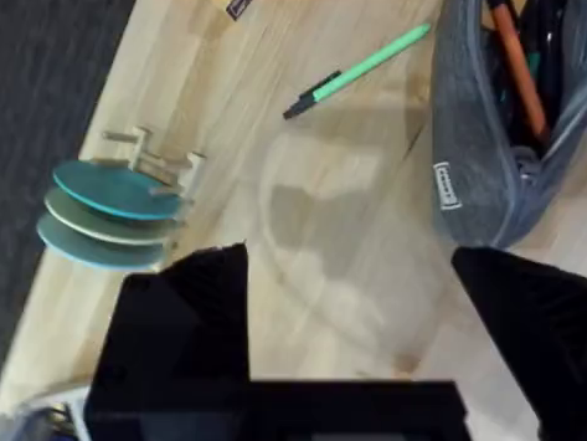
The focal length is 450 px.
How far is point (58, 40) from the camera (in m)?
1.515
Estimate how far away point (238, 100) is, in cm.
44.6
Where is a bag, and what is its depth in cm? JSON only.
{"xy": [472, 155], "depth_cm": 32.7}
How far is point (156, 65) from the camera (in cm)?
46.9
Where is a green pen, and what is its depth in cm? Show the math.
Position in the image: (356, 71)
Opposite edges: (283, 114), (428, 24)
Size in the image = √((428 − 283)² + (114 − 24)²) = 171 px
Physical size ≈ 14.5 cm
Distance from the camera = focal length × physical size / size in the image = 450 × 14.5 / 171 = 38.2 cm
